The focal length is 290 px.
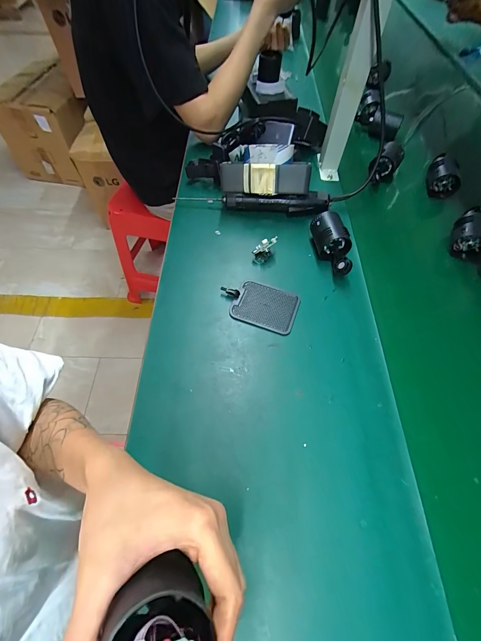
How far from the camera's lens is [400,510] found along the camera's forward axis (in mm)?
329

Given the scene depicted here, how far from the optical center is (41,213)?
72.28 inches

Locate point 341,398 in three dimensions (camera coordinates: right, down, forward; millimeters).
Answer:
(136, 105, 394)

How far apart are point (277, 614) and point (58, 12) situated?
7.449 feet

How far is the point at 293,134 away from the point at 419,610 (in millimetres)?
763

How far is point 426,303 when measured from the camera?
25.57 inches

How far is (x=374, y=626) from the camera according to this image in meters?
0.280

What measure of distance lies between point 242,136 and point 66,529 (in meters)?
0.713

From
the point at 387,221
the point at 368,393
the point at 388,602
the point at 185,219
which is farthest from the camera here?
the point at 387,221

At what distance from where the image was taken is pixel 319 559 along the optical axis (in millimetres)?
304

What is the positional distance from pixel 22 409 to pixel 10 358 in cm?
5.4

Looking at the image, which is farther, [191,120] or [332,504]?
[191,120]

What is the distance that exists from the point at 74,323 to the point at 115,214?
604mm

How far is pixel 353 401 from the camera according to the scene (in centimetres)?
39.2

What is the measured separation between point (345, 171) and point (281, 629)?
0.815m

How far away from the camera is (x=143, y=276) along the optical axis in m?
1.260

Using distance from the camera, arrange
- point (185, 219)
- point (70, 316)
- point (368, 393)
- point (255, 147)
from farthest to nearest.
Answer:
point (70, 316)
point (185, 219)
point (255, 147)
point (368, 393)

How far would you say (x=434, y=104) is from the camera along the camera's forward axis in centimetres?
133.7

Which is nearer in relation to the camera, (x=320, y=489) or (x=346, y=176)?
(x=320, y=489)

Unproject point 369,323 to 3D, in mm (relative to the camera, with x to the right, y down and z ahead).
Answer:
(198, 5, 450)

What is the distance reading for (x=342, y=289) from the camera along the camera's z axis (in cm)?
48.3

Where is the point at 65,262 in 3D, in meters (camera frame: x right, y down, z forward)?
(-0.899, -0.297, 1.510)

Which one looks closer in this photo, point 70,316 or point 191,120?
point 191,120
